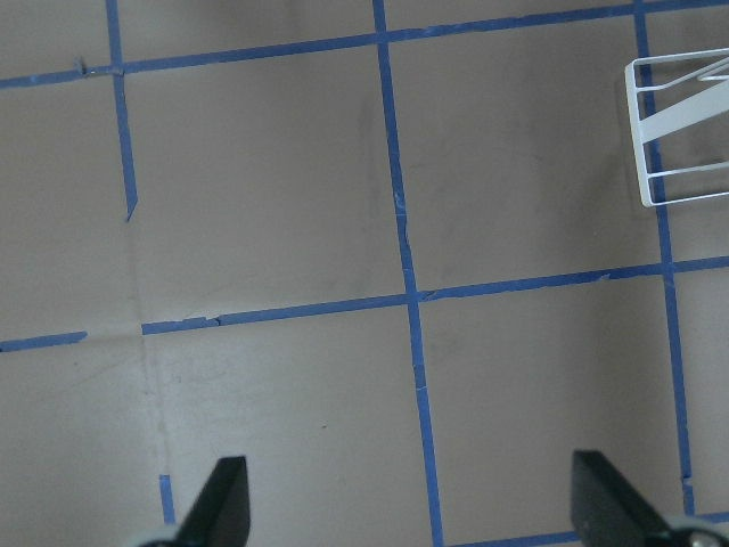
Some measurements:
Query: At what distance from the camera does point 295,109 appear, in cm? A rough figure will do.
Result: About 49 cm.
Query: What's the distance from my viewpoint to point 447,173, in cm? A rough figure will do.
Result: About 49 cm.
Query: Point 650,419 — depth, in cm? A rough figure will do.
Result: About 49 cm.
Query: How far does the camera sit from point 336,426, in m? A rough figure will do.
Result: About 0.49 m.
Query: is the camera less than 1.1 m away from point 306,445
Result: Yes.
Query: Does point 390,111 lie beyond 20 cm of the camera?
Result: Yes.
